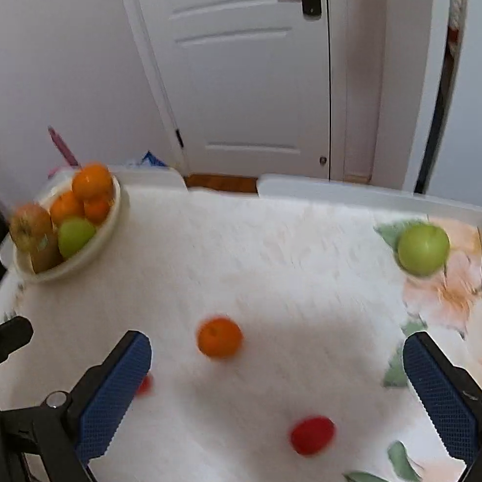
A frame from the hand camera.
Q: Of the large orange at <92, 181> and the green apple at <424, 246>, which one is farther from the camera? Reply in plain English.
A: My answer is the large orange.
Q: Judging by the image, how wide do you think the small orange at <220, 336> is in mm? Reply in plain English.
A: My estimate is 38 millimetres.
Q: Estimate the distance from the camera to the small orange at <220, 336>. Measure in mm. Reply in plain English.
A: Maybe 233 millimetres.
